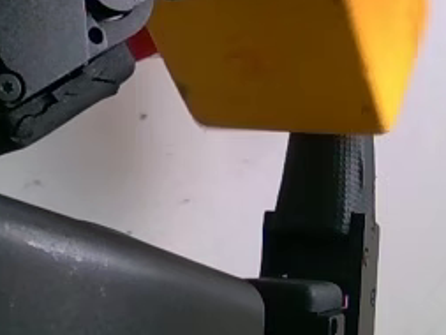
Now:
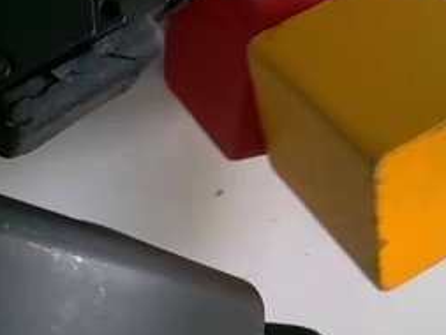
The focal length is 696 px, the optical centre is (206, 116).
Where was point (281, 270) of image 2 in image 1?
[225, 181]
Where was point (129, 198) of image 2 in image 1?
[56, 142]
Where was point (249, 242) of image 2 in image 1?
[186, 160]
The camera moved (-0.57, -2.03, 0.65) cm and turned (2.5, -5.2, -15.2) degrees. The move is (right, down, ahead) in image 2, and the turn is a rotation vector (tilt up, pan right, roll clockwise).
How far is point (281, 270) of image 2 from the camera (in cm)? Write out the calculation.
In image 1: (225, 181)
Lens distortion: small
Corrected for the turn = (225, 181) rotated by (-2.5, 5.2, 15.2) degrees = (266, 223)
Shift in y = 223 - 270 = -47 px
Pixels from centre = 223 - 116 = 107 px
Depth = (focal length * move down - pixels from centre * move ahead) / shift = (696 * (-2.03) - 107 * 0.65) / (-47) = (-1412.88 - 69.55) / (-47) = -1482.43 / (-47) = 31.5 cm
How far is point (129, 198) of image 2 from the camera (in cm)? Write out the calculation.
In image 1: (56, 142)
Lens distortion: small
Corrected for the turn = (56, 142) rotated by (-2.5, 5.2, 15.2) degrees = (115, 140)
Shift in y = 140 - 198 = -58 px
Pixels from centre = 140 - 116 = 24 px
Depth = (focal length * move down - pixels from centre * move ahead) / shift = (696 * (-2.03) - 24 * 0.65) / (-58) = (-1412.88 - 15.6) / (-58) = -1428.48 / (-58) = 24.6 cm
